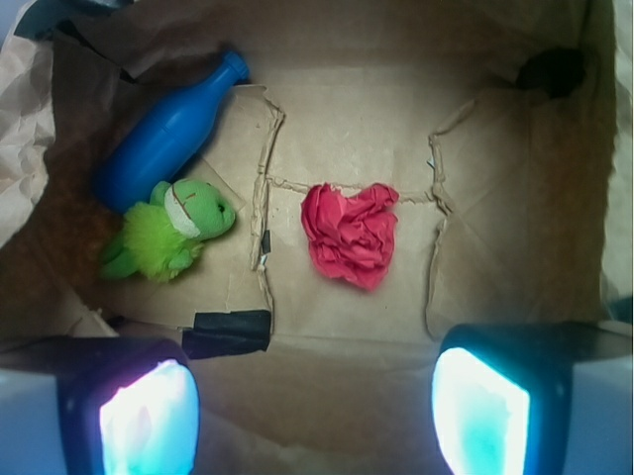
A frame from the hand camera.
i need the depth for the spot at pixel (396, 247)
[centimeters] Close to 19.3 centimetres.
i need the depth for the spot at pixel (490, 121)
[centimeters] Close to 18.1 centimetres.
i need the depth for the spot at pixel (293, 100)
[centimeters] Close to 19.7 centimetres.
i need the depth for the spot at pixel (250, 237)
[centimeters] Close to 19.8 centimetres.
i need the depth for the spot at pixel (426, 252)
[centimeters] Close to 19.0 centimetres.
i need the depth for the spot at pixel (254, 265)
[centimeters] Close to 19.7 centimetres.
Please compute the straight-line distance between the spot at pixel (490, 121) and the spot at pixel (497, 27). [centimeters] ~5.0 centimetres
